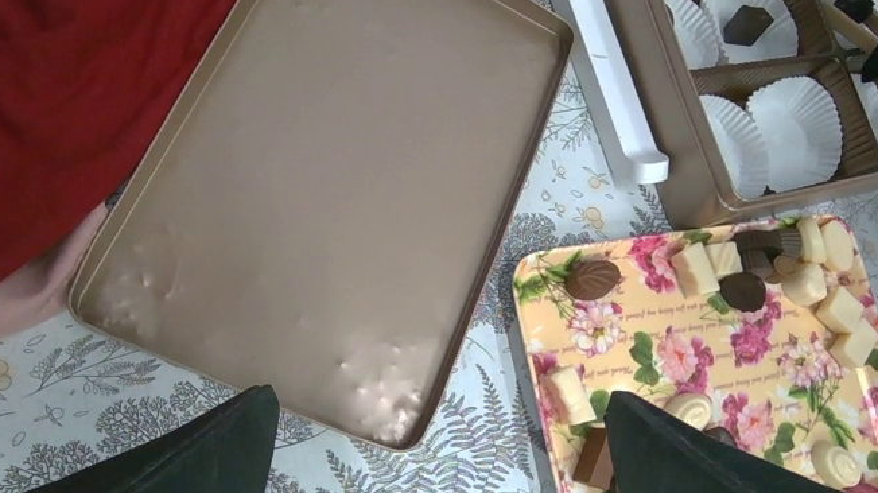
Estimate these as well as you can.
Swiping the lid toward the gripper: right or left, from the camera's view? right
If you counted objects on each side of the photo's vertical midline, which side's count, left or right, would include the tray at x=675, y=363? right
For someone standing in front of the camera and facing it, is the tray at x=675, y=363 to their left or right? left
